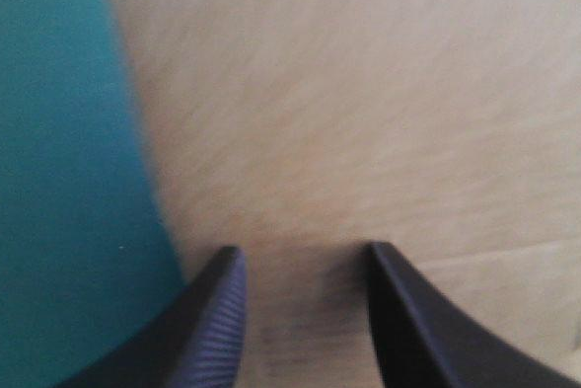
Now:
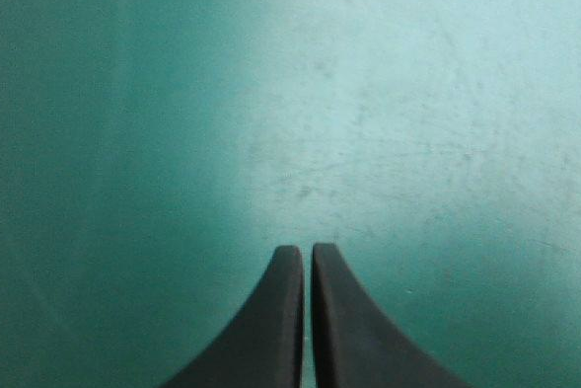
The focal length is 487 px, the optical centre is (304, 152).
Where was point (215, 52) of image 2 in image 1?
out of view
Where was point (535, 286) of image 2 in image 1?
hidden
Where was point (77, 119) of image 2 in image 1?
out of view
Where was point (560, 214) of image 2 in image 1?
hidden
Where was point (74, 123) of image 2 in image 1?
out of view
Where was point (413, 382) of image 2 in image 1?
on the gripper
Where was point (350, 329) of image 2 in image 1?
on the gripper
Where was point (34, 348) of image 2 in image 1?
out of view
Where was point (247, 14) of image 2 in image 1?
out of view
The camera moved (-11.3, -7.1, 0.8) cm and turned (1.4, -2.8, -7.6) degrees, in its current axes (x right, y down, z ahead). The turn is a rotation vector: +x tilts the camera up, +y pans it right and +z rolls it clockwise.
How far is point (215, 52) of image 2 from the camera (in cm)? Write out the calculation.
In image 1: out of view, so can't triangulate
Depth ≈ 30.6 cm
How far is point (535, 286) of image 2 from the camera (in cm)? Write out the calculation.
In image 1: hidden, so can't triangulate
Depth ≈ 31.7 cm
